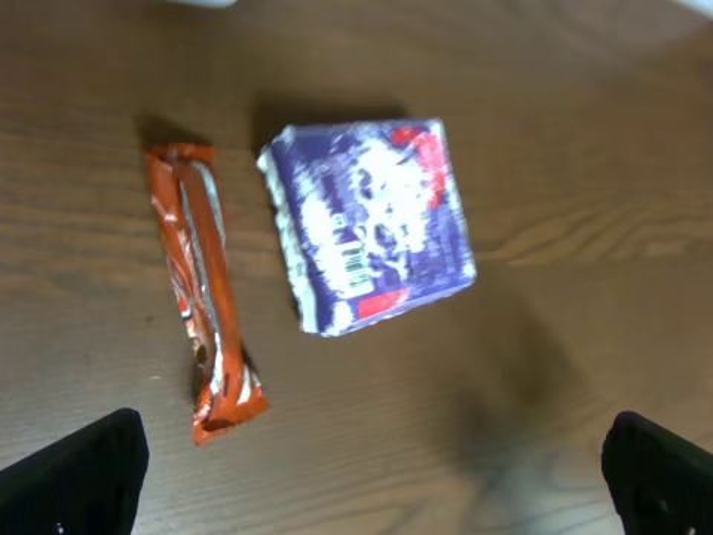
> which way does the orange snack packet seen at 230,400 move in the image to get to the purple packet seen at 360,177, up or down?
up
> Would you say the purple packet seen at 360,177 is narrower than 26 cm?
yep
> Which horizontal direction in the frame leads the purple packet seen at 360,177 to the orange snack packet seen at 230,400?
left
